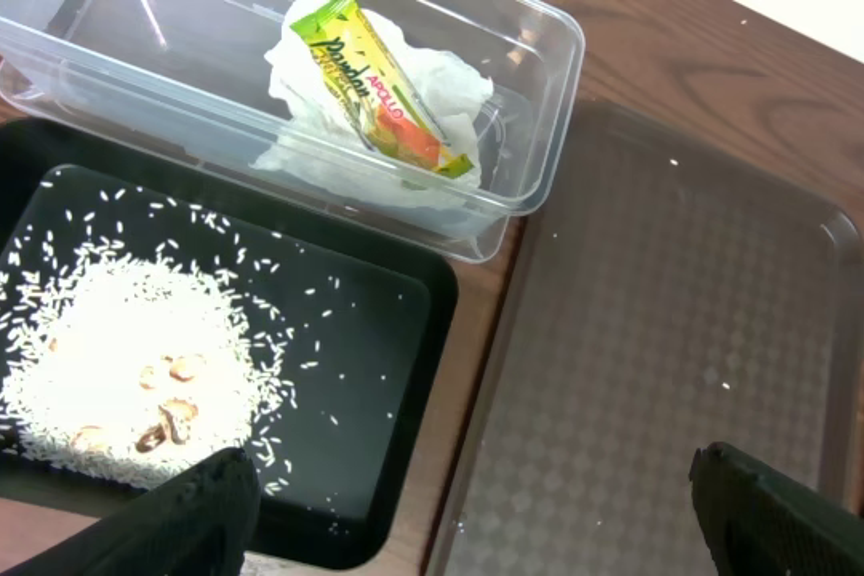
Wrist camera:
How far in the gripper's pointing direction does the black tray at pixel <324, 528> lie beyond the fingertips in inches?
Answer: 5.7 inches.
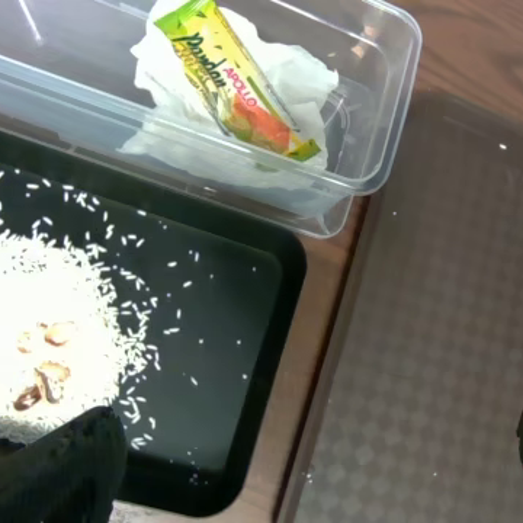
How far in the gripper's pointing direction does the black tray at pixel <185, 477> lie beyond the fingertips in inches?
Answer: 5.7 inches.
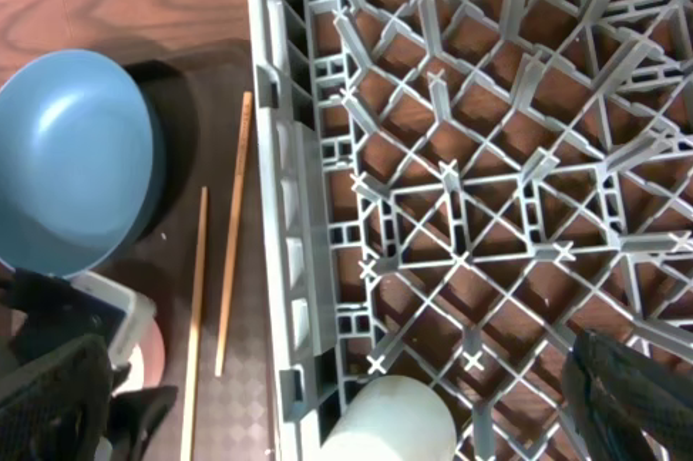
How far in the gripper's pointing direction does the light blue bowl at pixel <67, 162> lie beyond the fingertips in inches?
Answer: 13.8 inches.
